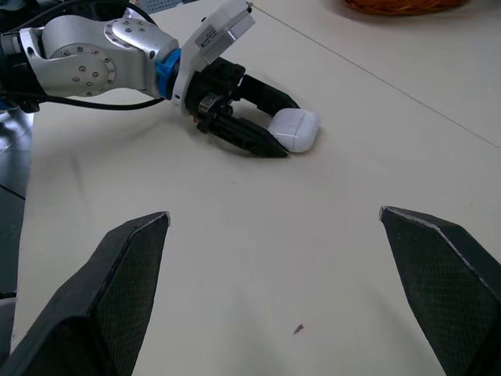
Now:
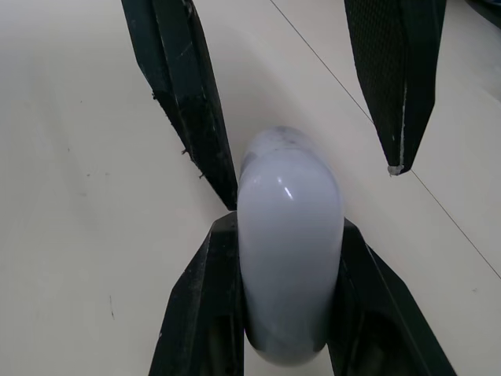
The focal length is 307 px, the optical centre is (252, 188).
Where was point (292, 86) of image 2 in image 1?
[364, 104]
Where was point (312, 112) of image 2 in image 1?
[386, 118]
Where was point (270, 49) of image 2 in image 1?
[340, 83]
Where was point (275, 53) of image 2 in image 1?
[345, 85]
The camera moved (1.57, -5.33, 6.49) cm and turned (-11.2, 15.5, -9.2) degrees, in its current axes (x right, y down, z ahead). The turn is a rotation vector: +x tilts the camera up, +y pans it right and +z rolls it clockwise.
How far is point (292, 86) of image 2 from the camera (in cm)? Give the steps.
In image 1: (364, 104)
Lens distortion: small
Without the rotation = (364, 104) rotated by (11.2, -15.5, 9.2) degrees = (297, 56)
Parallax in y = 56 - 86 = -30 px
Pixels from centre = 56 - 188 = -132 px
Depth = (focal length * move down - pixels from centre * move ahead) / parallax = (307 * (-5.33) - (-132) * 6.49) / (-30) = (-1636.31 - (-856.68)) / (-30) = -779.63 / (-30) = 26.0 cm
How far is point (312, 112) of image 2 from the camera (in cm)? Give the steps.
In image 1: (386, 118)
Lens distortion: small
Without the rotation = (386, 118) rotated by (11.2, -15.5, 9.2) degrees = (314, 76)
Parallax in y = 76 - 112 = -36 px
Pixels from centre = 76 - 188 = -112 px
Depth = (focal length * move down - pixels from centre * move ahead) / parallax = (307 * (-5.33) - (-112) * 6.49) / (-36) = (-1636.31 - (-726.88)) / (-36) = -909.43 / (-36) = 25.3 cm
